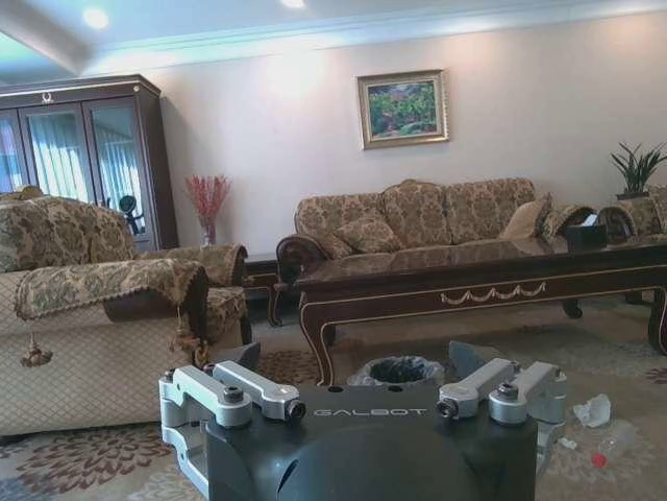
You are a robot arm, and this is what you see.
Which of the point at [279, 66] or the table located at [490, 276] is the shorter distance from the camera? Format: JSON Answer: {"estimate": "table located at [490, 276]"}
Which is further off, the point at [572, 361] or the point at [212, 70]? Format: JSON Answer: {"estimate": "point at [212, 70]"}
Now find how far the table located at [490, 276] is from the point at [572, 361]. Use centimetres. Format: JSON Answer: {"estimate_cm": 58}
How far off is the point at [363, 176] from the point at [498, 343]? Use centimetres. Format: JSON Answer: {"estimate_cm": 210}
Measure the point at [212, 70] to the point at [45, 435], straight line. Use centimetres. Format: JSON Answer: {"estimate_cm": 317}
